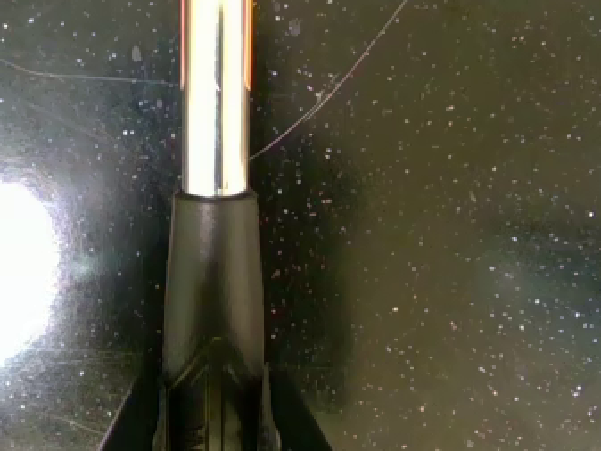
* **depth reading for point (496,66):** 0.095 metres
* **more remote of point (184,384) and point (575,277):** point (575,277)
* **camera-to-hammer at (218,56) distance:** 0.081 metres
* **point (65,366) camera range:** 0.092 metres
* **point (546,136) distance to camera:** 0.099 metres
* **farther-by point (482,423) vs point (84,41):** 0.025 metres
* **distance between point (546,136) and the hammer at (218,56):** 0.054 metres
